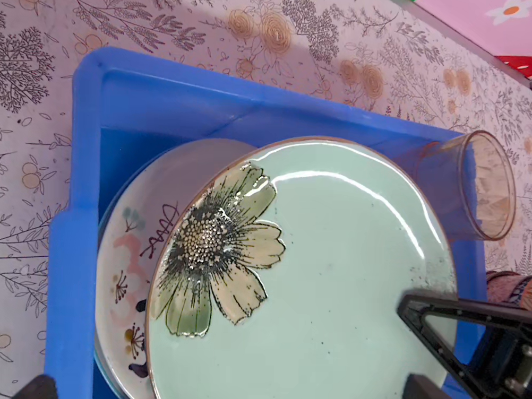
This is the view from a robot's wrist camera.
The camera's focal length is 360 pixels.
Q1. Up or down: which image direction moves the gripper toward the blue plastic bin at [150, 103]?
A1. Up.

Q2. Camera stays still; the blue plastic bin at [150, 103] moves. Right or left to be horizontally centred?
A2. Right.

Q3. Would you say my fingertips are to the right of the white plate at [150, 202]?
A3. Yes.

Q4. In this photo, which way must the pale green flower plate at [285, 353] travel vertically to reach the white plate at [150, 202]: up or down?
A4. Up.

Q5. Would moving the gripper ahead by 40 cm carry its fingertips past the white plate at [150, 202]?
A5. Yes.

